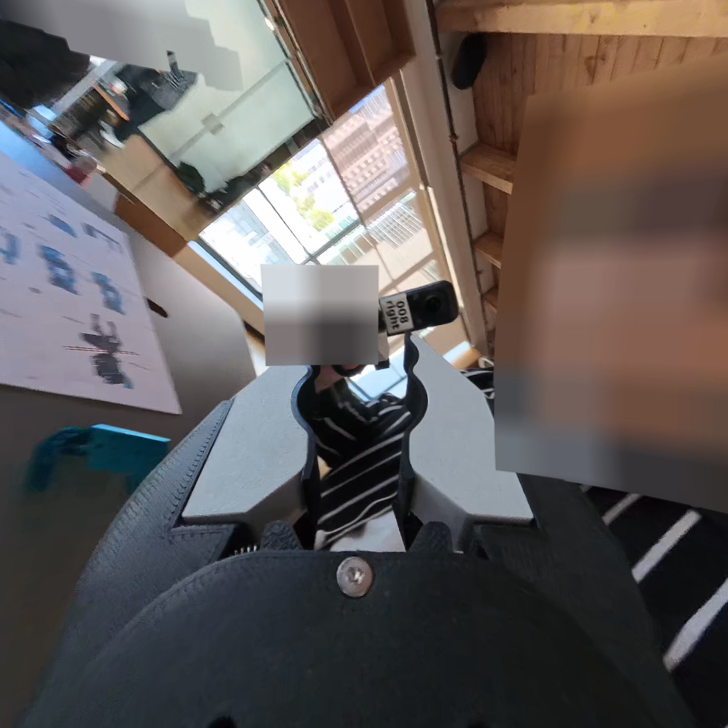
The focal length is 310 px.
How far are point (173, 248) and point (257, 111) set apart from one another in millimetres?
1245

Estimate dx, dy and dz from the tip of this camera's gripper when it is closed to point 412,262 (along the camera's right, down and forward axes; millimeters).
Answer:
(712, -1483, 4340)

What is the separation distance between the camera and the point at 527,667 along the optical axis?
1.61 inches

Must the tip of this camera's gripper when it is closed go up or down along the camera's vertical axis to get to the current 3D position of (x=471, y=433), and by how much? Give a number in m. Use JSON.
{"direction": "down", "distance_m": 0.033}

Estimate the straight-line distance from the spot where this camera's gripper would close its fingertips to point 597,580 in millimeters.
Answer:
120

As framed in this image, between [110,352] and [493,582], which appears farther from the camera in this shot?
[110,352]

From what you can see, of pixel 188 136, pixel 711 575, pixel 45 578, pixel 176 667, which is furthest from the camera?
pixel 188 136

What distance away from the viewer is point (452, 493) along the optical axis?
67 mm

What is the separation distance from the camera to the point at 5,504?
142 mm

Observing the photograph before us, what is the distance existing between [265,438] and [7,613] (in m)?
0.148

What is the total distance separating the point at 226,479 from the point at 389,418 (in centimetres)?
40.4

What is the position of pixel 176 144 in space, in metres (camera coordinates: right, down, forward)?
(-1.357, -1.588, 2.211)

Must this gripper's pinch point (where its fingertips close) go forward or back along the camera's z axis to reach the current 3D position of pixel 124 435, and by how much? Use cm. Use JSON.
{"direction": "forward", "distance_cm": 2.2}

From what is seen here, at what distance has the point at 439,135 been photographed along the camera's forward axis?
309.7 centimetres

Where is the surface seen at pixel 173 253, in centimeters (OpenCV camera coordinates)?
(-159.1, -92.4, 254.6)

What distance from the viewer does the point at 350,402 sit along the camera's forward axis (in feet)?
1.438

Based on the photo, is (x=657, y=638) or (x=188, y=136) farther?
(x=188, y=136)

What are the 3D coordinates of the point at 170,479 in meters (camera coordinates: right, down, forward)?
(-0.044, 0.027, 0.070)

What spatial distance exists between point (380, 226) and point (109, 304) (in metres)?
4.010

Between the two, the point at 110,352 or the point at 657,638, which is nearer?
the point at 657,638

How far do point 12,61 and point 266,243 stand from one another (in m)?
2.411

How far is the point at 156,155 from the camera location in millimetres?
2238

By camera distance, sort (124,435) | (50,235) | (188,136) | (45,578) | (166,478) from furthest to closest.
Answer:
1. (188,136)
2. (50,235)
3. (124,435)
4. (45,578)
5. (166,478)

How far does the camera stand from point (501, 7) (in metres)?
1.958

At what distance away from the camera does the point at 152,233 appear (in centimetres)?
239.6

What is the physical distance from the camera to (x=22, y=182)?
0.949ft

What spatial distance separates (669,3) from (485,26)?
4.012ft
